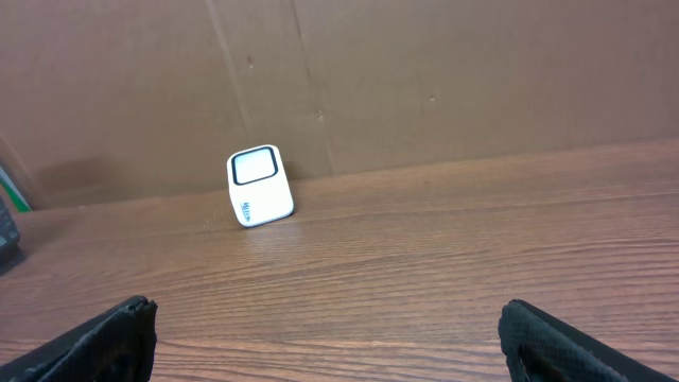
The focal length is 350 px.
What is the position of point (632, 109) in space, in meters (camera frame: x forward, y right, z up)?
(0.508, 0.442, 0.119)

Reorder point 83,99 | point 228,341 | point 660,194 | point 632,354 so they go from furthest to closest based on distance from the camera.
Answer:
point 83,99 → point 660,194 → point 228,341 → point 632,354

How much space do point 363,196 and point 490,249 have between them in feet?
0.74

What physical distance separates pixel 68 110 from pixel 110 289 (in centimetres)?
47.2

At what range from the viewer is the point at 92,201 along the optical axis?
32.48 inches

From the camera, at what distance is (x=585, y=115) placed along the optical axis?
524 mm

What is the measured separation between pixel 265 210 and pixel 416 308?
286 mm

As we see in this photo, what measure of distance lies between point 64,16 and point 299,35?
1.473ft

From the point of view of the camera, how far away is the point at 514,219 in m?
0.42

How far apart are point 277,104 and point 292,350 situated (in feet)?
1.41

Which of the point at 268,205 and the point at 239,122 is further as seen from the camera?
the point at 239,122

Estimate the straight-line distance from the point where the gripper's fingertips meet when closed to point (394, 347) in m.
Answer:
0.23

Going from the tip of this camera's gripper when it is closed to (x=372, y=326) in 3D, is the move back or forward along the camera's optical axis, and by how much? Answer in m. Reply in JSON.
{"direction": "forward", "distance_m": 0.222}

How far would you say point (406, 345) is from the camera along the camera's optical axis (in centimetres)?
29.1

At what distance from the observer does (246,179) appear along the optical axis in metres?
0.53

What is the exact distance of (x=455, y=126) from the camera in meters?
0.57

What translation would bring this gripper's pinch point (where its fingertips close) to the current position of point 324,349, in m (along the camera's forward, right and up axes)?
(0.211, -0.011, -0.108)

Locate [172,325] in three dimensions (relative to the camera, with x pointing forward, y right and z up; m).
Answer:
(0.375, -0.180, -0.149)

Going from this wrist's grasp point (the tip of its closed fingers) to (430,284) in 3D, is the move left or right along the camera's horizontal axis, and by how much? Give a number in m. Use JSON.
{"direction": "right", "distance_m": 0.095}

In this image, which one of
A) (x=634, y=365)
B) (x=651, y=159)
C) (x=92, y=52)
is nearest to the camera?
(x=634, y=365)

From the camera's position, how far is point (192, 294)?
1.364ft

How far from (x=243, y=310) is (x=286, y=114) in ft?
1.20

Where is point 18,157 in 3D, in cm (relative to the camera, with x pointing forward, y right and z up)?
(81.1, -75.6, 7.6)

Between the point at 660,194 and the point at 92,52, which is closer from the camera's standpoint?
the point at 660,194

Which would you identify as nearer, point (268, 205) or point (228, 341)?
point (228, 341)

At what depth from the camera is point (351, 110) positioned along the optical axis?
594mm

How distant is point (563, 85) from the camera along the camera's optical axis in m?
0.51
